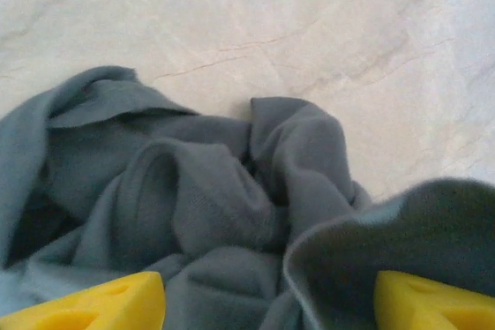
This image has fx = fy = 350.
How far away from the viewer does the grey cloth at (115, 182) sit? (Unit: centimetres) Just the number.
15.4
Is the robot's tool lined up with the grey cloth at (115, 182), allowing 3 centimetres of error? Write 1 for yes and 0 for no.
0
